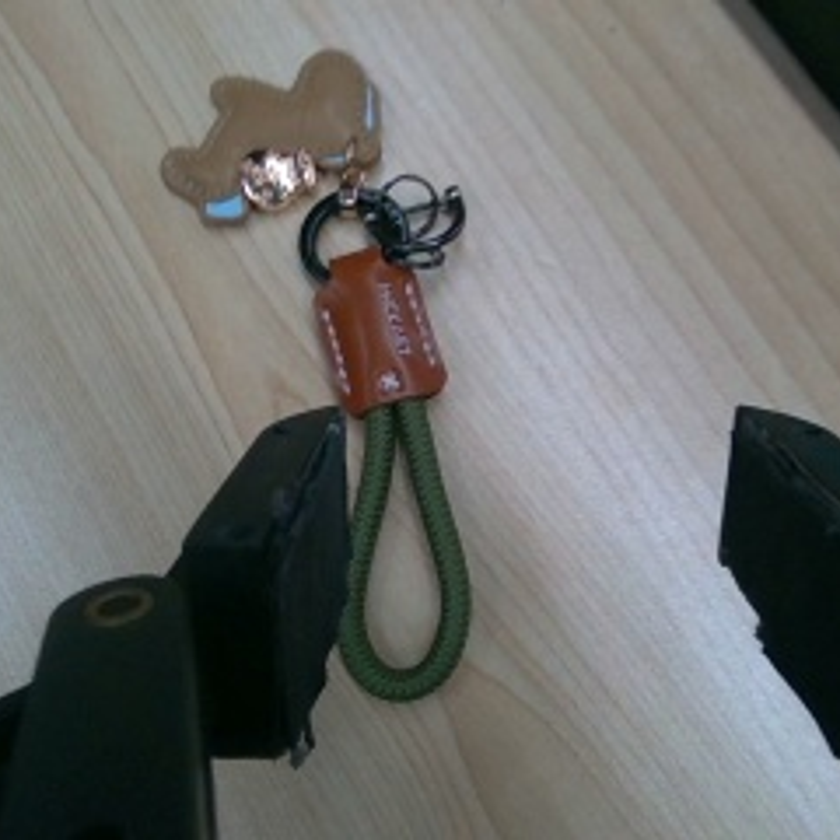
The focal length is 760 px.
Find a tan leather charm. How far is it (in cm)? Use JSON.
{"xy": [386, 369], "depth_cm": 17.5}
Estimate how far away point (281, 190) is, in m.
0.191
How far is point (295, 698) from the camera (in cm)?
7.4
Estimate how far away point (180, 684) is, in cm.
5.8
